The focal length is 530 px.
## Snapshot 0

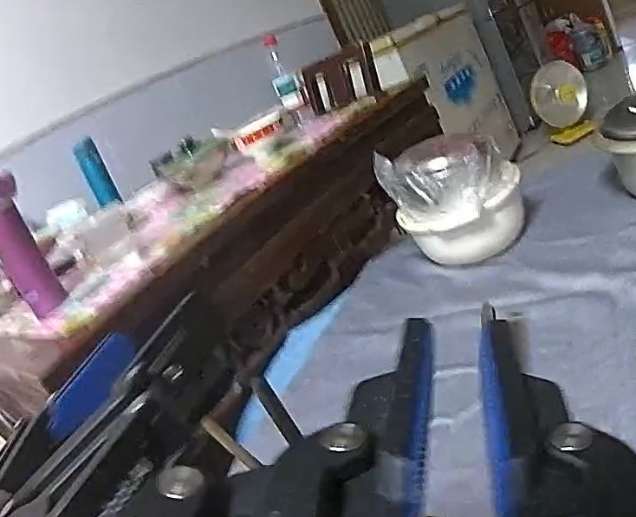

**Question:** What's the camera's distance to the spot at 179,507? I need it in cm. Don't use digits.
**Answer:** Eight centimetres

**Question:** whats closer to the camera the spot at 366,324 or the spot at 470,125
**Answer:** The spot at 366,324

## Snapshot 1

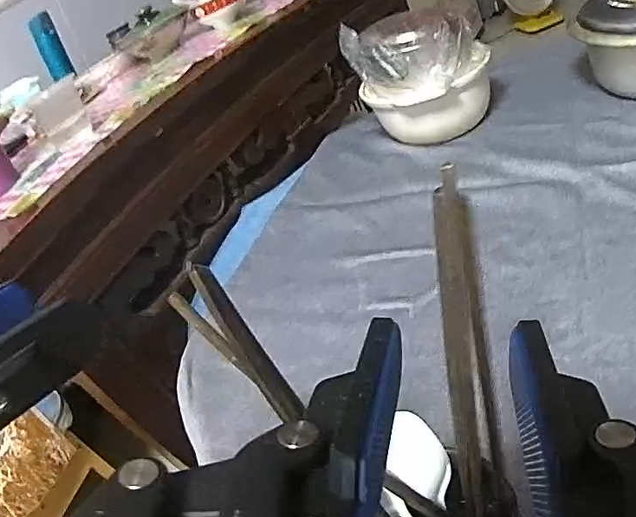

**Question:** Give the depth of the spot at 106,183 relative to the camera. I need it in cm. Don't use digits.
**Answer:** Fifty-five centimetres

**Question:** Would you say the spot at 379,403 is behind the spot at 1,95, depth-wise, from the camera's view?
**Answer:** No

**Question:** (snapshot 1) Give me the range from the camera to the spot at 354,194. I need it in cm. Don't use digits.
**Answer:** Sixty-five centimetres

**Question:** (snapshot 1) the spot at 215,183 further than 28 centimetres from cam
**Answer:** Yes

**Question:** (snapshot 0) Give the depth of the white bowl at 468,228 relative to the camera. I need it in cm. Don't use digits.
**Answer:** Sixty-five centimetres

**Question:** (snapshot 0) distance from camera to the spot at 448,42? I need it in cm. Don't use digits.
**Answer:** Two hundred twenty-five centimetres

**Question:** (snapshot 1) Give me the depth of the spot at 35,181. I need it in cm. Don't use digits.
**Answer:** Sixty centimetres

